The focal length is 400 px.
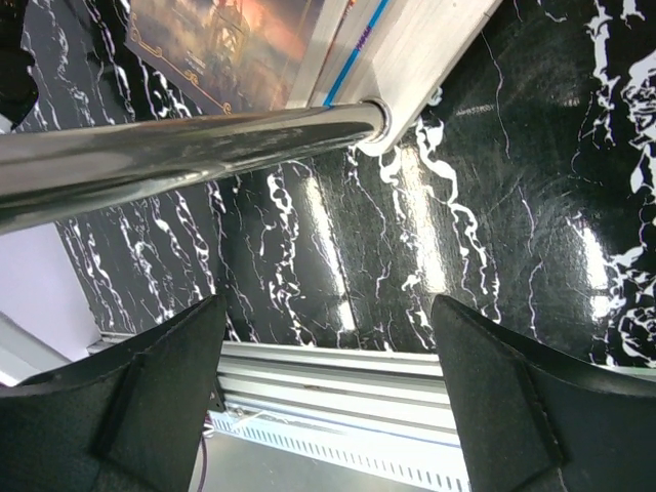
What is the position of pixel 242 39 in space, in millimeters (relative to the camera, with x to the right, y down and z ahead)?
(-50, -118, 224)

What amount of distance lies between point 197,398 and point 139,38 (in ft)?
0.850

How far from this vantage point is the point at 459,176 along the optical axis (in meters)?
0.318

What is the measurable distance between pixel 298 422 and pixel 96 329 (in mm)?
551

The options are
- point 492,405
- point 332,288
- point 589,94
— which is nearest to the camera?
point 492,405

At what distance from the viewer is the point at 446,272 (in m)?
0.351

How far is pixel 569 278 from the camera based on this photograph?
0.983 ft

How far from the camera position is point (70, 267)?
75.4 centimetres

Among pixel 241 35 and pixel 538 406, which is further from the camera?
pixel 241 35

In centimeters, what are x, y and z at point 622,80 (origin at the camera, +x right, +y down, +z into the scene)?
(18.0, -10.5, 24.6)

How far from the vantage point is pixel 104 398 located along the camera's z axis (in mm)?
70

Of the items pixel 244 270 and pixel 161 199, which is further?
pixel 161 199

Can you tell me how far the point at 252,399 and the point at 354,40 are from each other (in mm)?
494

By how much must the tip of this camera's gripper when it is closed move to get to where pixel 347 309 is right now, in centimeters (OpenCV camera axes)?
(1.9, 4.2, 27.4)

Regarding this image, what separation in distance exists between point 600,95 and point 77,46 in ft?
1.934

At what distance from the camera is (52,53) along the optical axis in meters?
0.550

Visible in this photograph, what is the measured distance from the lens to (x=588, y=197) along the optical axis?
0.276 meters

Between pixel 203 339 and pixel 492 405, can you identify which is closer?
pixel 492 405

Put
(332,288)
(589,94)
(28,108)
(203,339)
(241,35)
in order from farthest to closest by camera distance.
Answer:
(28,108), (332,288), (589,94), (241,35), (203,339)

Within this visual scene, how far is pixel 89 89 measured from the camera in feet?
1.747

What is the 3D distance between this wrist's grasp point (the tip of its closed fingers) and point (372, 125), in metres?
0.149

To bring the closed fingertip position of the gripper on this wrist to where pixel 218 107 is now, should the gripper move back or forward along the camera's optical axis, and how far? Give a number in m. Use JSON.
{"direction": "forward", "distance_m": 0.099}

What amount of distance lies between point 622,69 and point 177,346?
294 mm

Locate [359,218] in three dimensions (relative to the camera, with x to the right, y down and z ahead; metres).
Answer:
(0.026, -0.030, 0.379)

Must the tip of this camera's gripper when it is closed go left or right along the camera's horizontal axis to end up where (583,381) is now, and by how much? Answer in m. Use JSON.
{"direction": "right", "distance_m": 0.045}

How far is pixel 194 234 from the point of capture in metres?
0.517

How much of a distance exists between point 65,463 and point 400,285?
0.335 m
